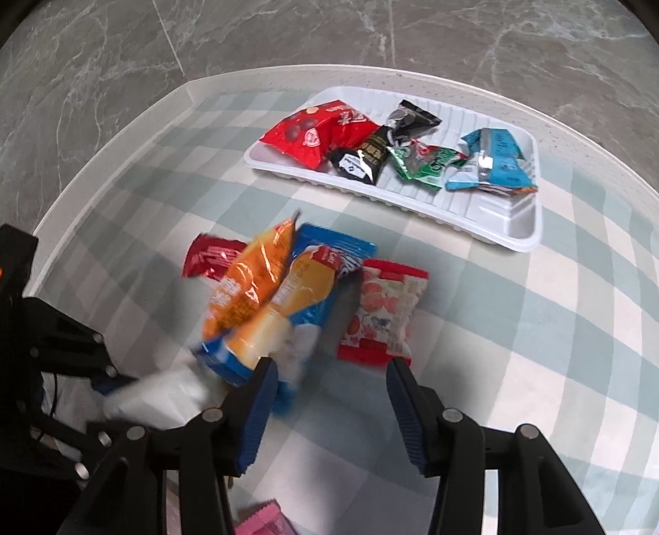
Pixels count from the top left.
How far off is the point at (294,116) from the checked tablecloth at (530,341)? -> 27.5 cm
checking depth order, the point at (245,234) or the orange-and-blue snack bag at (281,296) nearer the camera? -> the orange-and-blue snack bag at (281,296)
What's the additional depth of the checked tablecloth at (530,341) compared with the point at (540,411)? -> 2.7 cm
Looking at this photo, would you say the point at (136,100) is nearer to the camera than the point at (395,339)? Return a boolean. -> false
